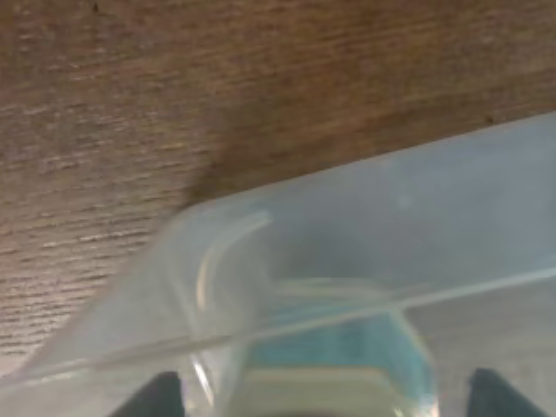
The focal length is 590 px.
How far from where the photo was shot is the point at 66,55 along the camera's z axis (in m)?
0.129

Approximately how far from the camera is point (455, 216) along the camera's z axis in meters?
0.125

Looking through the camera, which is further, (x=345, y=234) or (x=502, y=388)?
(x=345, y=234)

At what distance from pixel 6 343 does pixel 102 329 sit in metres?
0.033

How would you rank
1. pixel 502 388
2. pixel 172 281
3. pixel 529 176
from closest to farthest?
pixel 502 388
pixel 529 176
pixel 172 281

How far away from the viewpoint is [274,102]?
0.124 m

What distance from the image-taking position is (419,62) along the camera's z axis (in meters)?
0.116

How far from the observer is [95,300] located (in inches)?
5.73

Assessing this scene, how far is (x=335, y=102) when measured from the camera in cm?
12.2

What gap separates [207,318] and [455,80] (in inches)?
3.09

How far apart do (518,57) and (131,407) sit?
0.306 ft

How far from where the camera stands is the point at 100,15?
125 millimetres

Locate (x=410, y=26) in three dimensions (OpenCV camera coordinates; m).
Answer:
(0.026, -0.036, 0.114)

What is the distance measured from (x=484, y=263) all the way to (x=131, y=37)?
9.1 cm

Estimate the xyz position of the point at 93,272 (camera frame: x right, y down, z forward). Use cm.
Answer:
(-4.4, 1.6, 14.7)

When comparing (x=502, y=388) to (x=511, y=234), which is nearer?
(x=502, y=388)

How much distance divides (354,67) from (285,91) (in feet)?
0.050

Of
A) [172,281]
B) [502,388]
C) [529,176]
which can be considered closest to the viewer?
[502,388]

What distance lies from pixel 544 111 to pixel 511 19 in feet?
0.065

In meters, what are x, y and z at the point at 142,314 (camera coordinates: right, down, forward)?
(-0.031, 0.025, 0.142)

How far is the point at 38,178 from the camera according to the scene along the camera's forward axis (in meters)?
0.141

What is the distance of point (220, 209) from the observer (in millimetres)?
133
